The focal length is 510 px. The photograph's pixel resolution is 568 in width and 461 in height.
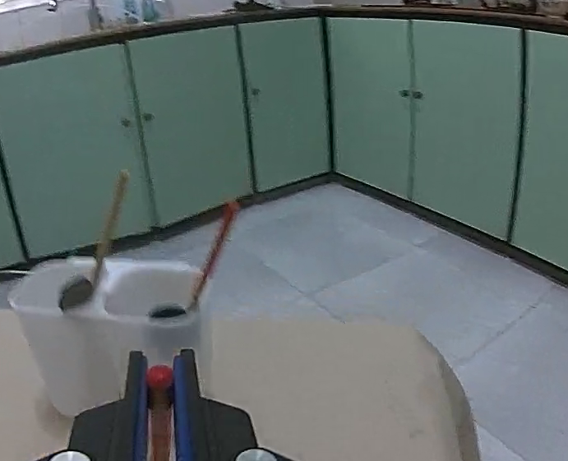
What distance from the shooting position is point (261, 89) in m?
1.94

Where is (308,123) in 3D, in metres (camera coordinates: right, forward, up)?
(0.115, 2.140, 0.453)

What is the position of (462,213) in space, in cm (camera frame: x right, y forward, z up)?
(64.8, 174.2, 6.1)

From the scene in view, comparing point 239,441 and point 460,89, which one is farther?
point 460,89

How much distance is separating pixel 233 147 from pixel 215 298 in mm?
693

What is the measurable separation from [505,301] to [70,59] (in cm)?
153.7

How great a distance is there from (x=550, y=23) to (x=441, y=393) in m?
1.25

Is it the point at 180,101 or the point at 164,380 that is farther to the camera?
the point at 180,101

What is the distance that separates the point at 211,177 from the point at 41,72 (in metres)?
0.75

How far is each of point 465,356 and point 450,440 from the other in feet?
2.98

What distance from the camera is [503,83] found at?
1432mm

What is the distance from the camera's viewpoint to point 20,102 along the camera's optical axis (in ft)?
4.62

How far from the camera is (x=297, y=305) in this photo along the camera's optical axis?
144.3 centimetres

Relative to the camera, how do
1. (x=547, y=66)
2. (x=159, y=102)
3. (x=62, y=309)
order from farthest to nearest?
1. (x=159, y=102)
2. (x=547, y=66)
3. (x=62, y=309)

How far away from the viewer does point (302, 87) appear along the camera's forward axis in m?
2.06

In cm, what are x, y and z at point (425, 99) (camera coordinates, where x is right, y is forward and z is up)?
(52.3, 172.8, 46.0)

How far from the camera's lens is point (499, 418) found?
100.7cm

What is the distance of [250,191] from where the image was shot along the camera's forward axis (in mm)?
2062

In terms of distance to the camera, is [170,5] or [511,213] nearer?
[511,213]

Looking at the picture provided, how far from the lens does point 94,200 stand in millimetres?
1655

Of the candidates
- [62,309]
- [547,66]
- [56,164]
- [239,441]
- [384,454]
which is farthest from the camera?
[56,164]

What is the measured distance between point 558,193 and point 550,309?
0.34 meters

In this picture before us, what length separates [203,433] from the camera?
0.09m
